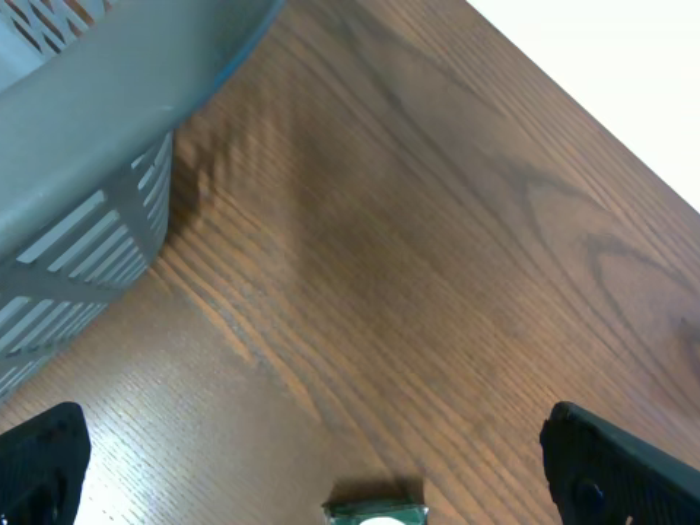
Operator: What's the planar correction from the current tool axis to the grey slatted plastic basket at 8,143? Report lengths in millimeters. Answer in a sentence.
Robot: The in-plane displacement from the gripper axis to the grey slatted plastic basket at 8,143 amounts to 51 millimeters to the left and 55 millimeters up.
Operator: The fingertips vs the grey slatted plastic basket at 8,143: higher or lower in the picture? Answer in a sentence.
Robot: The fingertips are lower in the picture.
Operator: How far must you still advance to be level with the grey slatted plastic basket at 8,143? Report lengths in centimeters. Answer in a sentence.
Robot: Along the tool axis, the grey slatted plastic basket at 8,143 sits beyond the tool tip by 1.1 centimeters.
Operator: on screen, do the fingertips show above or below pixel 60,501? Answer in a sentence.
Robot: The fingertips appear above pixel 60,501 in the photo.
